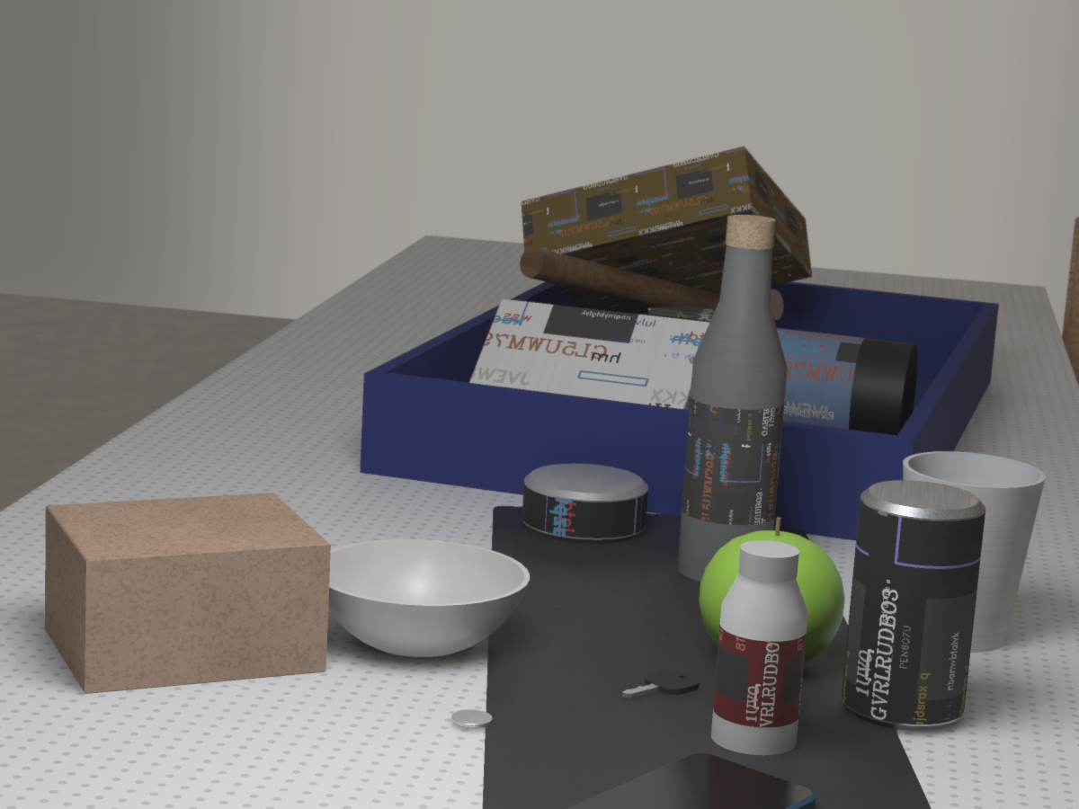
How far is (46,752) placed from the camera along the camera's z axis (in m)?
1.08

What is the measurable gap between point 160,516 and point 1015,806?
19.13 inches

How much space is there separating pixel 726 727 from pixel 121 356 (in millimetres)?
4433

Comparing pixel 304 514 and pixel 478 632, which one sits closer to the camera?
pixel 478 632

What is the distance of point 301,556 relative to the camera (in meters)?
1.19

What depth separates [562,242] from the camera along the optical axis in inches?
73.30

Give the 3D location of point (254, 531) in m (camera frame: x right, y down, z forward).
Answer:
(-0.156, 0.070, 1.209)

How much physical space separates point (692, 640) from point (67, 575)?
363 millimetres

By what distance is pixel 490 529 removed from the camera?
1.50 m

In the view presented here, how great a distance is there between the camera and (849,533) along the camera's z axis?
5.012 feet

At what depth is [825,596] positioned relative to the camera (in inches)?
48.31

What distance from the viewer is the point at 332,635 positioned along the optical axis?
127.2 cm

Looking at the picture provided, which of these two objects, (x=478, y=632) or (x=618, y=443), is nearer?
(x=478, y=632)

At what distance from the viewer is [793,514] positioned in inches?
60.50

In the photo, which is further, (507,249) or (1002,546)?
(507,249)

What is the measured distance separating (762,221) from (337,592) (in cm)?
36.6

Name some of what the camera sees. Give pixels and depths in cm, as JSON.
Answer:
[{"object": "can", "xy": [584, 503], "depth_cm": 146.7}]

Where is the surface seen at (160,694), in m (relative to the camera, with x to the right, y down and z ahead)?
(-0.200, 0.153, 1.166)
